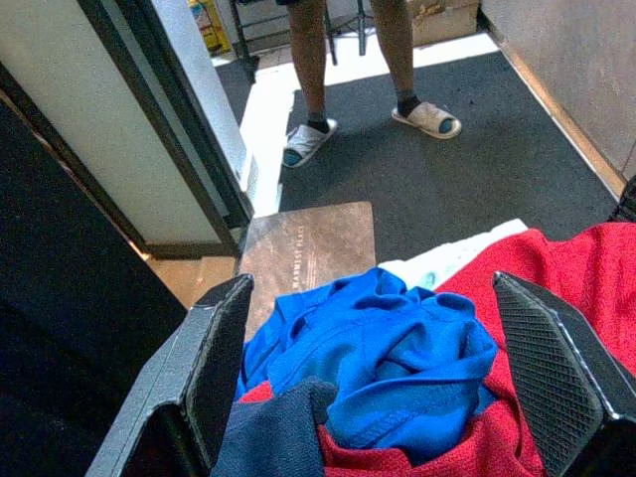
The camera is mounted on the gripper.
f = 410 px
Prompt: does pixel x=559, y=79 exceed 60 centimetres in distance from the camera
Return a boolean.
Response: True

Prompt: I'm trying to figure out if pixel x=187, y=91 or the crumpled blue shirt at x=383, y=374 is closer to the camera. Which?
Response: The crumpled blue shirt at x=383, y=374

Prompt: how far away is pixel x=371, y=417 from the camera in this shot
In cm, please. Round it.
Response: 15 centimetres

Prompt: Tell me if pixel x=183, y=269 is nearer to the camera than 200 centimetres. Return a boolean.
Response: True

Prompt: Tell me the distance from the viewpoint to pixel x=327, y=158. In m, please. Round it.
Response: 1.26 metres

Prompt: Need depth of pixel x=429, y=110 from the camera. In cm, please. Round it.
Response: 124 centimetres

